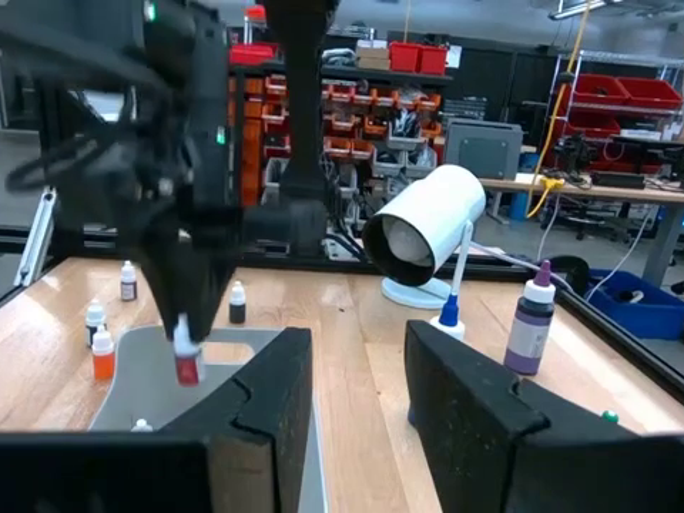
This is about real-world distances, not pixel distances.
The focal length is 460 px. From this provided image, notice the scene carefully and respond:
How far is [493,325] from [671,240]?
8.602ft

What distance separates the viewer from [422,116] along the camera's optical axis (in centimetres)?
202.8

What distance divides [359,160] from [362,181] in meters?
0.097

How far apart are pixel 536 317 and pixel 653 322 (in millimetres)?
2242

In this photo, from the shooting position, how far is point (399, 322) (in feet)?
1.788

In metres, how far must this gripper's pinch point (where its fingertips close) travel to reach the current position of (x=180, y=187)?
0.177

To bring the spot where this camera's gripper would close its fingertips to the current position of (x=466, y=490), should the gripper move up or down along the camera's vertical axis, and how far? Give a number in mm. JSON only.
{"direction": "down", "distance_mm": 19}

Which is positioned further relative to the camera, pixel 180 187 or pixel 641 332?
pixel 641 332

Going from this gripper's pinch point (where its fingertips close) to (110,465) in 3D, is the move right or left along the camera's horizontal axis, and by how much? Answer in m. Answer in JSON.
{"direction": "left", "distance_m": 0.022}

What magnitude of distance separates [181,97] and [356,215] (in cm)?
190.4

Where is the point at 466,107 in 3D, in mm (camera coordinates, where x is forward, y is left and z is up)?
(3449, -911, 1094)

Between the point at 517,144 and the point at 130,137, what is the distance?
2071 millimetres

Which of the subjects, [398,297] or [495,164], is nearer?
[398,297]

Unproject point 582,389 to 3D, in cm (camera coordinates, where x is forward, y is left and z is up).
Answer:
(44.8, -22.7, -12.6)

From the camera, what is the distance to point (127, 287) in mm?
522

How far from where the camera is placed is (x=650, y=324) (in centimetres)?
226.0

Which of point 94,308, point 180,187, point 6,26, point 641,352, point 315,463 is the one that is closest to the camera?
point 6,26

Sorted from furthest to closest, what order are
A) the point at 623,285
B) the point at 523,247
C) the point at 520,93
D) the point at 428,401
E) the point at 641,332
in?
the point at 520,93
the point at 523,247
the point at 623,285
the point at 641,332
the point at 428,401

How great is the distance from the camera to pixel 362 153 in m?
2.071

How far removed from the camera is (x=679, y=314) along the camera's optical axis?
226.2 centimetres

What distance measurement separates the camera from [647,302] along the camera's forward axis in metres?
2.367

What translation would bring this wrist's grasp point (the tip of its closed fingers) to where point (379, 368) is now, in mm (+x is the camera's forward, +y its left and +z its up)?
(342, -32, -90)

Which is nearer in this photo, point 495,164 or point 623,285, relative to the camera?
point 495,164

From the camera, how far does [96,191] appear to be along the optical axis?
21.8 cm

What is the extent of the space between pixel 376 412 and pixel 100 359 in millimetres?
238

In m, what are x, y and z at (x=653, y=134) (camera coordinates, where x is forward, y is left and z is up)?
(3.415, -2.220, 0.871)

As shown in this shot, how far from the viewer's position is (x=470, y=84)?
3488 mm
